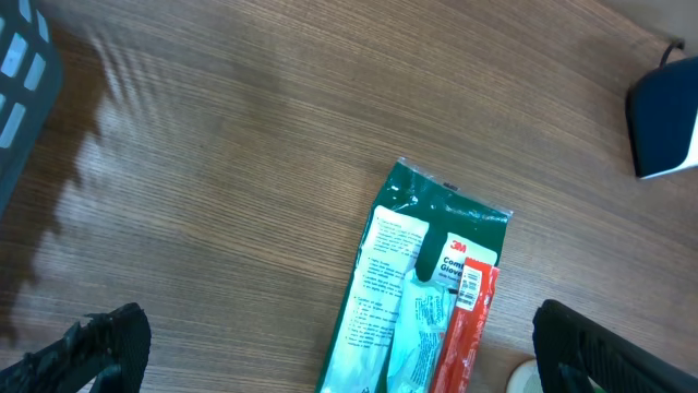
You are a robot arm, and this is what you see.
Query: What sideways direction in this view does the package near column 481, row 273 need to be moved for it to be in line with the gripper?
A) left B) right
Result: A) left
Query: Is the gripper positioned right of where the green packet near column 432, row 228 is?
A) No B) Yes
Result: A) No
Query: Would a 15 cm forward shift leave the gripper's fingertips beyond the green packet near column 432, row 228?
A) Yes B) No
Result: B) No
